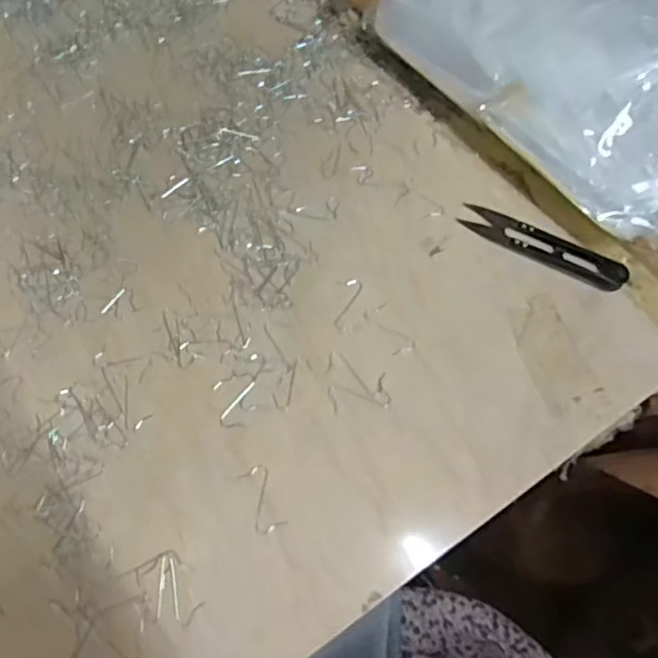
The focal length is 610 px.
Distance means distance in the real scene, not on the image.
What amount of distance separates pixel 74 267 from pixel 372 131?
0.24 meters

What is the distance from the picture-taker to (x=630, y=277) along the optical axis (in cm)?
44.1

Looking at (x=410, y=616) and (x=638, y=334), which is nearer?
(x=638, y=334)

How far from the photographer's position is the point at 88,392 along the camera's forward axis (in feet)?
1.11

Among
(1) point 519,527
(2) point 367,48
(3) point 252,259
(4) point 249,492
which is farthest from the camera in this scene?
(1) point 519,527

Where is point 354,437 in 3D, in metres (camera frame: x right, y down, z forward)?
(0.009, 0.061, 0.364)

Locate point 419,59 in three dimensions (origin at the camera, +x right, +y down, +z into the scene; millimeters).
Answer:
(60, -200, 463)

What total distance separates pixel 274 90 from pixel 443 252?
176mm

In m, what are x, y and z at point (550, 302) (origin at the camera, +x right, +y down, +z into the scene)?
(0.130, -0.019, 0.422)

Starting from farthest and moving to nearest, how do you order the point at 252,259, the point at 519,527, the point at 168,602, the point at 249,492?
1. the point at 519,527
2. the point at 252,259
3. the point at 249,492
4. the point at 168,602

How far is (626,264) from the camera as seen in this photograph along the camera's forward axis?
1.444 ft

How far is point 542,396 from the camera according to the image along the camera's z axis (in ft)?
1.30

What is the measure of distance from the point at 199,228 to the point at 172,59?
0.522ft

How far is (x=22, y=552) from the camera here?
301mm

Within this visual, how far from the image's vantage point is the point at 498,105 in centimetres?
44.2

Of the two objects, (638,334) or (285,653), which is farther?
(638,334)

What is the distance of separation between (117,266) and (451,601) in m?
0.36

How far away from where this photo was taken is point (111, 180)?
0.40m

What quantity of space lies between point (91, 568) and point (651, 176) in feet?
1.30

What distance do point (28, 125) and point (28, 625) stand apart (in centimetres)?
33.2

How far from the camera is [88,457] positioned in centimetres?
32.7

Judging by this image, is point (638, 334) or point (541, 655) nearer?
point (638, 334)

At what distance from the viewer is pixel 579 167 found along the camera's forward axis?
0.43m
